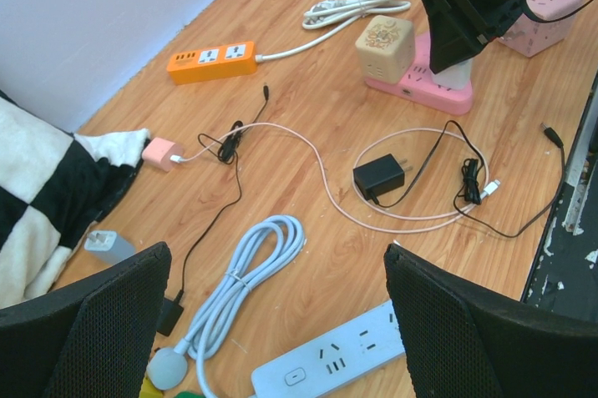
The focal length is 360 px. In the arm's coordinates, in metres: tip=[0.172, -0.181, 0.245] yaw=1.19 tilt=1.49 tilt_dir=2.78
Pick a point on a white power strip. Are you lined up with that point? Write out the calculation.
White power strip: pixel (347, 352)
Where the gripper would land if it went straight down: (338, 357)
Gap right in the image ≈ 0.007 m
Gap up in the image ≈ 0.004 m
Image right, in the arm's axes = (cos(yaw), sin(yaw)) = (cos(1.19), sin(1.19)) = (0.372, 0.928)
Image up, in the arm's axes = (-sin(yaw), cos(yaw)) = (-0.928, 0.372)
Move = gap right · image right + gap up · image up = 0.007 · (0.372, 0.928) + 0.004 · (-0.928, 0.372) = (-0.001, 0.008) m
New position = tip + move = (0.172, -0.181) + (-0.001, 0.008) = (0.171, -0.173) m
Length of the move = √((-0.001)² + 0.008²) = 0.008 m
Lined up (within 0.02 m)? 0.008 < 0.02, so yes
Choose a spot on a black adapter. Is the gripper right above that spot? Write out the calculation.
Black adapter: pixel (379, 176)
Where the gripper would land if it went straight down: (338, 357)
Gap right in the image ≈ 0.061 m
Gap up in the image ≈ 0.189 m
Image right, in the arm's axes = (cos(yaw), sin(yaw)) = (cos(1.19), sin(1.19)) = (0.372, 0.928)
Image up, in the arm's axes = (-sin(yaw), cos(yaw)) = (-0.928, 0.372)
Move = gap right · image right + gap up · image up = 0.061 · (0.372, 0.928) + 0.189 · (-0.928, 0.372) = (-0.153, 0.127) m
New position = tip + move = (0.172, -0.181) + (-0.153, 0.127) = (0.019, -0.054) m
Length of the move = √((-0.153)² + 0.127²) = 0.199 m
Lined up (within 0.02 m)? 0.199 ≥ 0.02, so no
